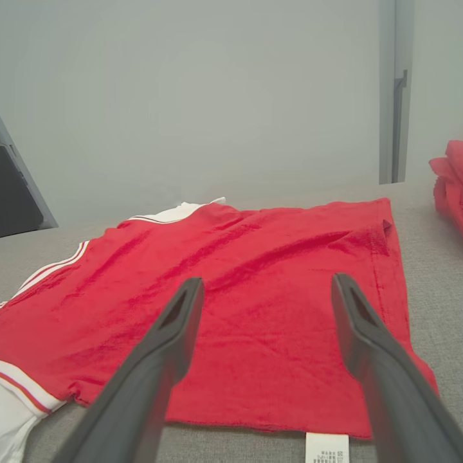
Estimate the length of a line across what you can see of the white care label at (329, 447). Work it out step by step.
Actual size ≈ 2.5 cm
Endpoints: (305, 447), (348, 447)
Size in pixels = 348 - 305 = 43 px
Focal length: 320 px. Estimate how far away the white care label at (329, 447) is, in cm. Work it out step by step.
Depth = focal length × actual size / size in pixels = 320 × 2.5 / 43 = 18.6 cm
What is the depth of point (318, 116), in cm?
73.4
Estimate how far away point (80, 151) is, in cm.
83.6
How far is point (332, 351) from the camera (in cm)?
23.1
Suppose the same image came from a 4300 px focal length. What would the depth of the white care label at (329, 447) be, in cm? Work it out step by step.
Depth = focal length × actual size / size in pixels = 4300 × 2.5 / 43 = 250.0 cm
